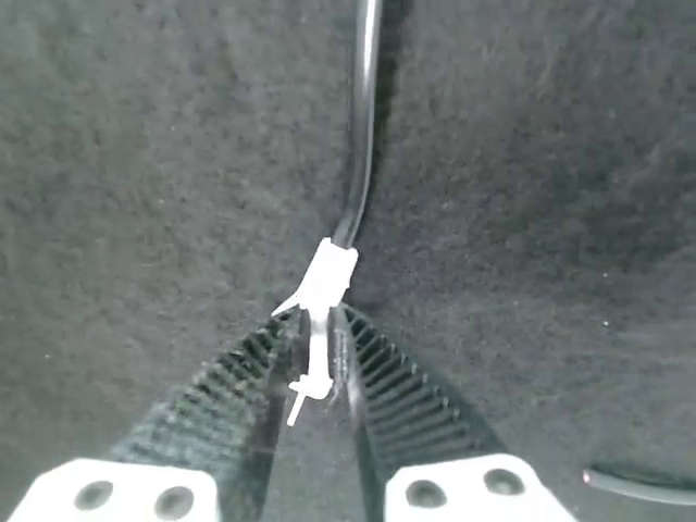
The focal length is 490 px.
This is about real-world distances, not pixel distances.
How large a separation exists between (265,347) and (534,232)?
65 millimetres

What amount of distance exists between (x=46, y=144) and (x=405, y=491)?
0.330 ft

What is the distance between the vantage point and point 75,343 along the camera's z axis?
0.14 m

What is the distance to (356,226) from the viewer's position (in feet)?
0.37

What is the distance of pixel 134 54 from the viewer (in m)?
0.10

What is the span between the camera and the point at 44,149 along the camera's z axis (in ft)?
0.36

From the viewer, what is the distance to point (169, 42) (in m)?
0.10

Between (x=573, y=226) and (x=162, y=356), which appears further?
(x=162, y=356)

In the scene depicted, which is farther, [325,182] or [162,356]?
[162,356]

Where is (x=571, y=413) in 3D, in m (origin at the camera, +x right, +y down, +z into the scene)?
(0.064, 0.044, 0.138)

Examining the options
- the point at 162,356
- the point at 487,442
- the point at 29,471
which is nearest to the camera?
the point at 487,442

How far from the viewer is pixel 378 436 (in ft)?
0.29

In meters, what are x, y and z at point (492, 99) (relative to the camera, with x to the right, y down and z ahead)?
(0.030, -0.031, 0.098)

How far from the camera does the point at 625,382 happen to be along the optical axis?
0.432ft

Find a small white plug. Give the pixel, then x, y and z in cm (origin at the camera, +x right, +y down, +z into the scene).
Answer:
(328, 273), at (-0.3, 0.5, 11.8)

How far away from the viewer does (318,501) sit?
0.16 metres

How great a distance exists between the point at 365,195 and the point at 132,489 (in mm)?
70

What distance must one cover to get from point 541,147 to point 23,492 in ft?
0.65
